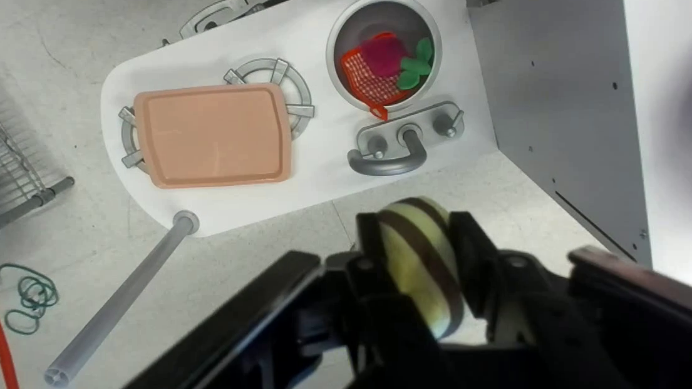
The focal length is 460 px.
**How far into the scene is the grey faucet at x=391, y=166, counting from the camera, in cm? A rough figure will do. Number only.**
56

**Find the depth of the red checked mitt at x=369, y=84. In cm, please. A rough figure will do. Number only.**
68

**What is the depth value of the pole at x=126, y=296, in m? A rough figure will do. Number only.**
0.56

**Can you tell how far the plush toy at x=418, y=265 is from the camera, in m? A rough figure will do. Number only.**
0.15

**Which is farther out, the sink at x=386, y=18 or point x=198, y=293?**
point x=198, y=293

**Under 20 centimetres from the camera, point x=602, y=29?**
No.

